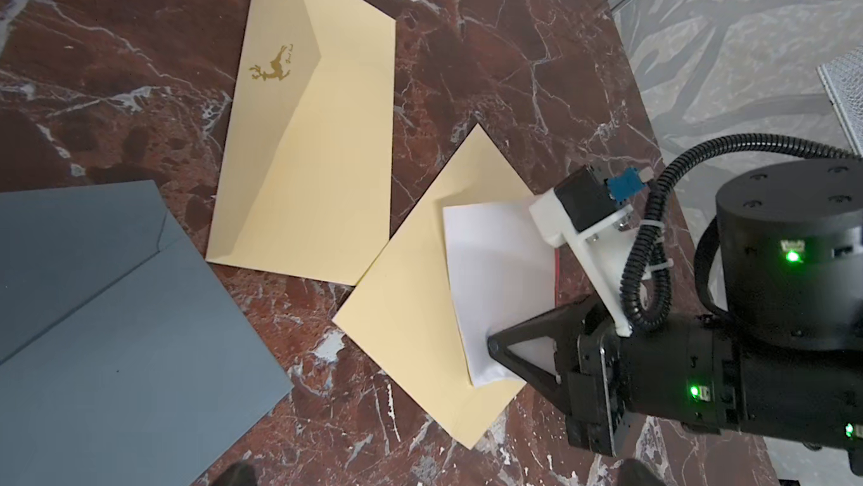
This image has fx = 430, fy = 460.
> After rotating the image 180 degrees, is the grey envelope near [54, 367] on the left or right of the cream envelope near [303, 190]? Format: JSON
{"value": "right"}
> Taking x as the pixel column, increasing rightward, which object would argmax over x return: the cream envelope near [303, 190] or the grey envelope near [54, 367]? Format: JSON
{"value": "the cream envelope"}
